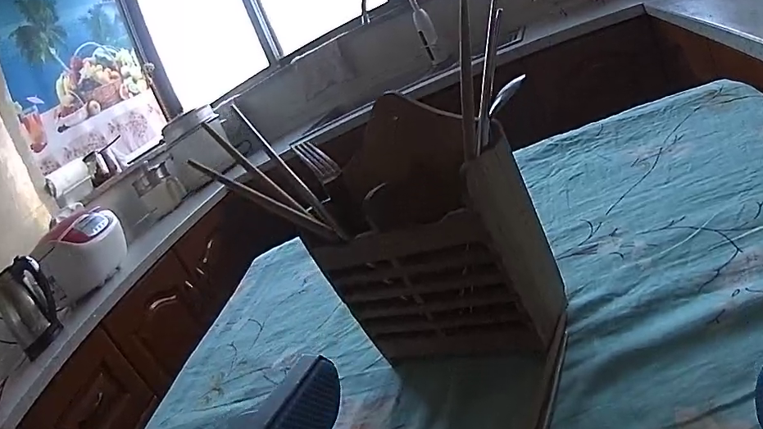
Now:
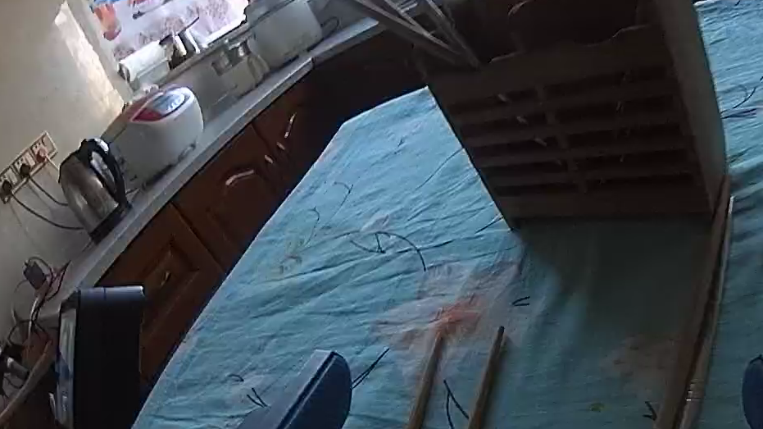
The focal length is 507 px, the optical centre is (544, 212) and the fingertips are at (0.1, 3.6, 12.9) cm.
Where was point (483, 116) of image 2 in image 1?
[355, 279]
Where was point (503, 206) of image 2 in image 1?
[382, 348]
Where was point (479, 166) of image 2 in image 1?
[358, 317]
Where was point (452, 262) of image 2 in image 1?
[346, 396]
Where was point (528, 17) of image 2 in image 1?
[378, 202]
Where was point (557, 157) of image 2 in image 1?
[419, 310]
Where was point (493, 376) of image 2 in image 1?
out of view
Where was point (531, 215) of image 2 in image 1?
[405, 355]
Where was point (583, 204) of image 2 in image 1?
[445, 346]
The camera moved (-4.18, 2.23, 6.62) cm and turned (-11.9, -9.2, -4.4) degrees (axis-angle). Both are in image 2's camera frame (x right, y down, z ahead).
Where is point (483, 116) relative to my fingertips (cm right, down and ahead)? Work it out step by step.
In image 1: (355, 279)
Lens distortion: too large to triangulate
Depth by eye ~ 28.6 cm
Right of the camera = (x - centre x) * depth / focal length = (483 - 544) * 28.6 / 507 = -3.4 cm
Down from the camera = (y - centre y) * depth / focal length = (116 - 212) * 28.6 / 507 = -5.4 cm
Offset = (right, down, depth) - fingertips = (-3.4, -5.4, 28.6) - (0.1, 3.6, 12.9) = (-3.5, -9.0, 15.7) cm
Between the fingers? no
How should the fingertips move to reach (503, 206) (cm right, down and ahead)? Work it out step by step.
In image 1: (382, 348)
Lens distortion: too large to triangulate
Depth by eye ~ 33.3 cm
Right of the camera = (x - centre x) * depth / focal length = (503 - 544) * 33.3 / 507 = -2.7 cm
Down from the camera = (y - centre y) * depth / focal length = (206 - 212) * 33.3 / 507 = -0.4 cm
Offset = (right, down, depth) - fingertips = (-2.7, -0.4, 33.3) - (0.1, 3.6, 12.9) = (-2.8, -4.0, 20.4) cm
Between the fingers? no
